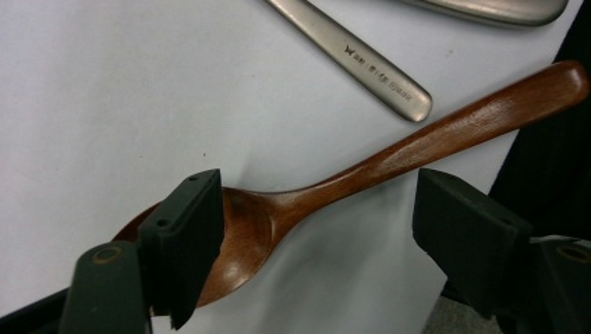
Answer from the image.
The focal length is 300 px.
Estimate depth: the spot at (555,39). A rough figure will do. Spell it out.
eleven centimetres
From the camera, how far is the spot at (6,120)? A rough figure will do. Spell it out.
twelve centimetres
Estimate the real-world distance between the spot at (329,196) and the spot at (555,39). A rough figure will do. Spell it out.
ten centimetres
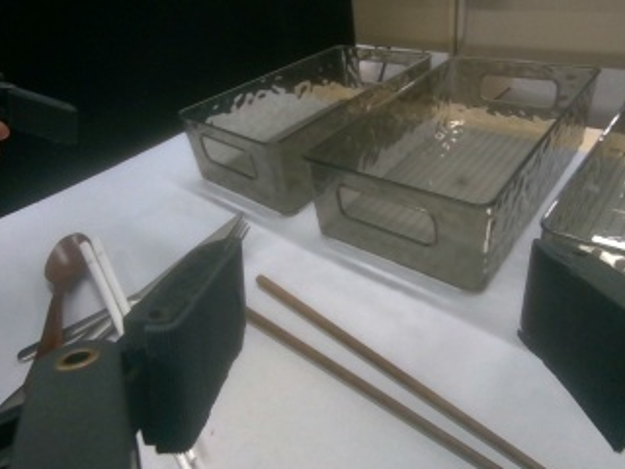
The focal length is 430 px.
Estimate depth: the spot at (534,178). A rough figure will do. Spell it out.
thirty centimetres
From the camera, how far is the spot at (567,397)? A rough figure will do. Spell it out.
twenty-two centimetres
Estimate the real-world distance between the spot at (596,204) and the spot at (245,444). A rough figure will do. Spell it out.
thirty-two centimetres
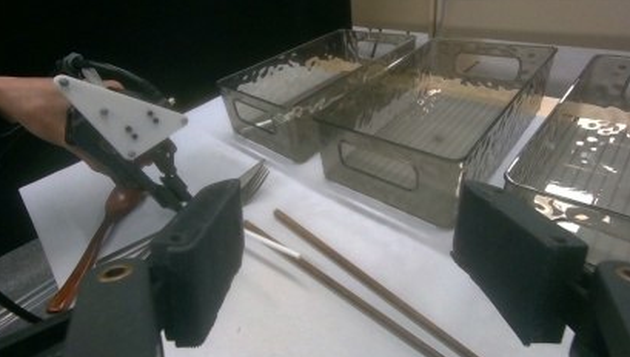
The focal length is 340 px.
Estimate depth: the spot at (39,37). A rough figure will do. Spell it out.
fifty-eight centimetres
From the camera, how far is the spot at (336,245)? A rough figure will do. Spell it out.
thirty centimetres
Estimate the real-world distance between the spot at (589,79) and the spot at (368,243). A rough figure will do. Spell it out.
thirty centimetres
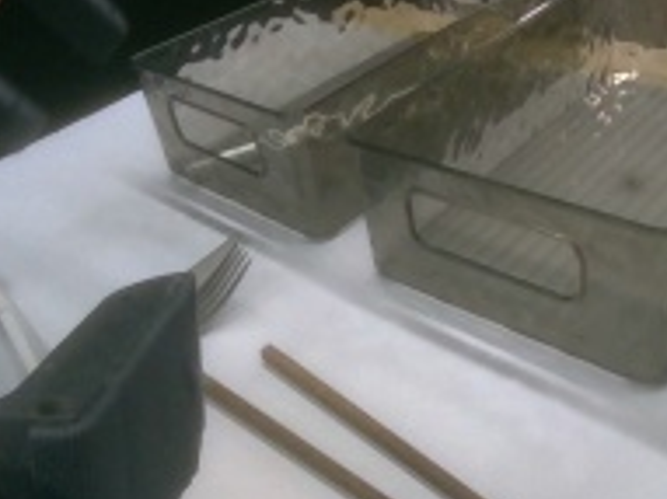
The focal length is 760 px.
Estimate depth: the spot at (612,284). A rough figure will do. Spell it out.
twenty-seven centimetres
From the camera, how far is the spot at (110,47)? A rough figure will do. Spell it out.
thirty-five centimetres
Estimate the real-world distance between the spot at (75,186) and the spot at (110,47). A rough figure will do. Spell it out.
eighteen centimetres
